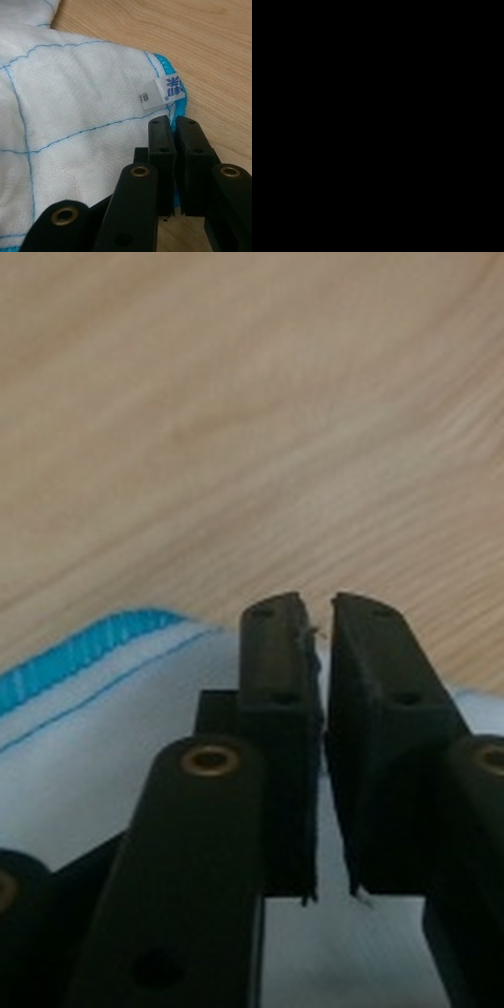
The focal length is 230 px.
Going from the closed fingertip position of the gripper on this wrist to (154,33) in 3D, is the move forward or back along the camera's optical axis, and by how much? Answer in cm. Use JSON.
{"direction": "forward", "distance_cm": 4.6}

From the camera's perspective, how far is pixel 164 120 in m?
0.097

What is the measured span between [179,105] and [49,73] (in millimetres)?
74

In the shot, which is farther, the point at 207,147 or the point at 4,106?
the point at 4,106

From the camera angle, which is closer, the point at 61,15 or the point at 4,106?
the point at 4,106

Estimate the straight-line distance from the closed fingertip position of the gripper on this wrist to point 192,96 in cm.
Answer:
3.7

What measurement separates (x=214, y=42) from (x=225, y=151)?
0.079 meters

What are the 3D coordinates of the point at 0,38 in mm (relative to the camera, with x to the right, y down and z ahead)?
(-67, -47, 130)

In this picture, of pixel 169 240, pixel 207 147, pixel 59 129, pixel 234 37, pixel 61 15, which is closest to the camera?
pixel 207 147

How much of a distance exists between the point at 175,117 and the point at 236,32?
0.093m

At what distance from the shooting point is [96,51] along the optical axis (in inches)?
5.19

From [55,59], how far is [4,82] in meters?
0.029

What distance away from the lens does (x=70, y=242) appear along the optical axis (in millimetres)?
51

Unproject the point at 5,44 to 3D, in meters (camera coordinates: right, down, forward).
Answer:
(-0.065, -0.044, 0.131)

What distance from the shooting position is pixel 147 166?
0.238 feet

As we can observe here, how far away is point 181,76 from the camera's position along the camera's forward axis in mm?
138

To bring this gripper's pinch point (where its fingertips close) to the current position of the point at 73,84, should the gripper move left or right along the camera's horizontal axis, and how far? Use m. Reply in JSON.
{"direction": "left", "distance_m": 0.048}

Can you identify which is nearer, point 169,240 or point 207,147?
point 207,147

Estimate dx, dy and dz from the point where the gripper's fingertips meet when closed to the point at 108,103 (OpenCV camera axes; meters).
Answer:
(-0.028, -0.017, 0.002)

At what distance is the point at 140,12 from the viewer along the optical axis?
0.167m

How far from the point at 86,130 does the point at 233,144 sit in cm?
7.5

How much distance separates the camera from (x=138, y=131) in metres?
0.108

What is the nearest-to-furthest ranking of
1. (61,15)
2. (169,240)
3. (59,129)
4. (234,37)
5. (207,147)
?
(207,147), (169,240), (59,129), (234,37), (61,15)

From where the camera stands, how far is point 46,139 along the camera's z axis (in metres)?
0.107

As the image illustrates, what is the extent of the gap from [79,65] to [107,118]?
1.75 inches

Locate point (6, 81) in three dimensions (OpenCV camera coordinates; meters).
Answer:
(-0.063, -0.024, 0.129)

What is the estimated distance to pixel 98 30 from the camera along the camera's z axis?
6.34 inches
